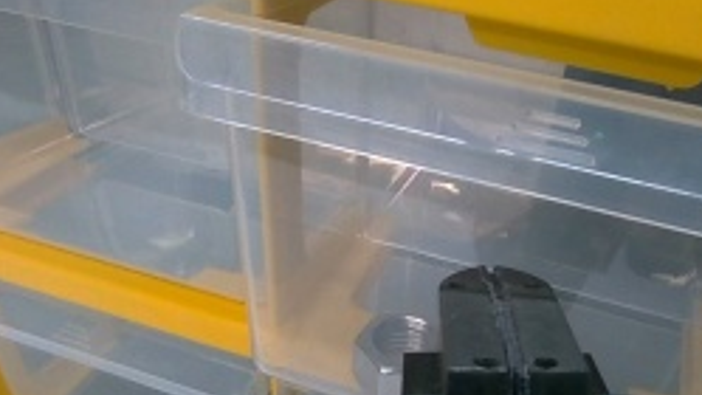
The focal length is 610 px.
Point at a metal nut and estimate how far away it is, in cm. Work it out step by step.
Pixel: (396, 334)
Edge pixels: (363, 387), (412, 317)
Size in pixels = √((412 − 363)² + (387 − 317)²) = 85 px
Real size ≈ 1.8 cm
Depth = focal length × real size / size in pixels = 610 × 1.8 / 85 = 12.9 cm
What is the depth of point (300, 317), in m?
0.152
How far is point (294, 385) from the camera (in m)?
0.153
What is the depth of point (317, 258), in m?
0.139
